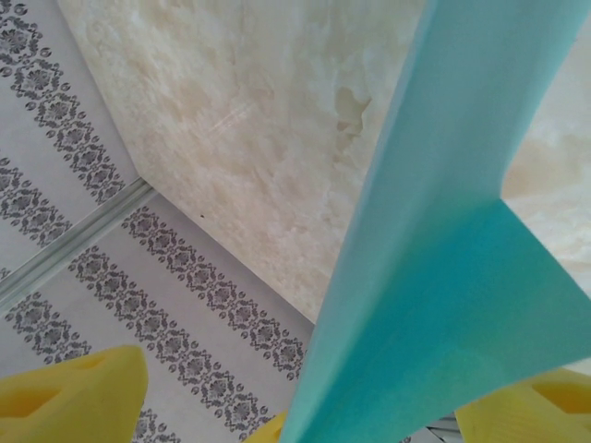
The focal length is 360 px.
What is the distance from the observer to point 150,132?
565 mm

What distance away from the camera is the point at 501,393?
0.07 m

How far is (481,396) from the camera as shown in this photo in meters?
0.08

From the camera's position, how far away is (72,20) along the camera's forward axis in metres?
0.47

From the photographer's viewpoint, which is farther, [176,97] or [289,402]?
[289,402]

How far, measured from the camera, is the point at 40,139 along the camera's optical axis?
56.5 cm

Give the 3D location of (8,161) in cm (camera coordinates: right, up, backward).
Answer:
(-43.6, 9.6, -54.6)

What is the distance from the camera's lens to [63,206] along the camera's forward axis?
0.68 meters

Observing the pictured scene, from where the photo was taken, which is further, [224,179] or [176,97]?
[224,179]

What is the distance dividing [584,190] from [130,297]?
735mm

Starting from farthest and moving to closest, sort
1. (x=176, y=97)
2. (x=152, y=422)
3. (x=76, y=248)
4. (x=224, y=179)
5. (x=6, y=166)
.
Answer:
(x=76, y=248)
(x=152, y=422)
(x=6, y=166)
(x=224, y=179)
(x=176, y=97)

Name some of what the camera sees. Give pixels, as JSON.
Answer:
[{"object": "paper", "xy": [462, 278]}]

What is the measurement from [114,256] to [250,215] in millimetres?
397

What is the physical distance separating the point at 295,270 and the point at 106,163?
440 millimetres

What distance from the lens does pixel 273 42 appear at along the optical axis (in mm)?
262

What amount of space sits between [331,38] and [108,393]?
8.82 inches

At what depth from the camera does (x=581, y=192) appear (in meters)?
0.19

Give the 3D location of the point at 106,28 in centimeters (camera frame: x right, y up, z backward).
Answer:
(-22.2, 23.2, -42.2)
